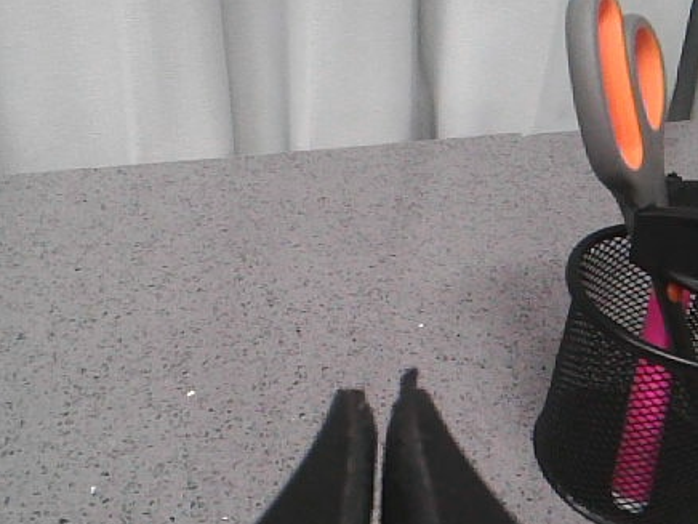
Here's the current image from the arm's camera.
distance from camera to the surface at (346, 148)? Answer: 57.4 cm.
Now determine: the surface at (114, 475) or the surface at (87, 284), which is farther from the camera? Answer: The surface at (87, 284).
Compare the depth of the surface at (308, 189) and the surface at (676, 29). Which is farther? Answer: The surface at (676, 29).
